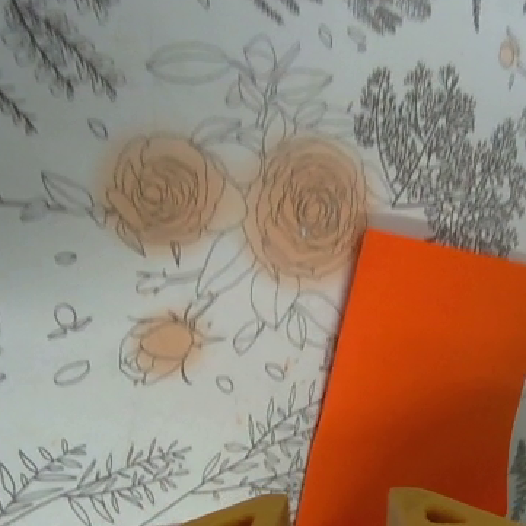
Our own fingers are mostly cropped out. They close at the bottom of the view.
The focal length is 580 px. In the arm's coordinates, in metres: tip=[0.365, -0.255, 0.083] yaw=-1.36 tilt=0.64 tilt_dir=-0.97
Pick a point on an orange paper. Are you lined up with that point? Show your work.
Orange paper: pixel (442, 322)
Spot straight below the gripper: (185, 391)
Gap right in the image ≈ 0.088 m
Gap up in the image ≈ 0.007 m
Image right, in the arm's axes = (cos(yaw), sin(yaw)) = (cos(-1.36), sin(-1.36)) = (0.209, -0.978)
Image up, in the arm's axes = (-sin(yaw), cos(yaw)) = (0.978, 0.209)
Move = gap right × image right + gap up × image up = 0.088 × (0.209, -0.978) + 0.007 × (0.978, 0.209) = (0.025, -0.085) m
New position = tip + move = (0.365, -0.255) + (0.025, -0.085) = (0.390, -0.340) m
Length of the move = √(0.025² + (-0.085)²) = 0.089 m
Lined up (within 0.02 m)? 0.089 ≥ 0.02, so no
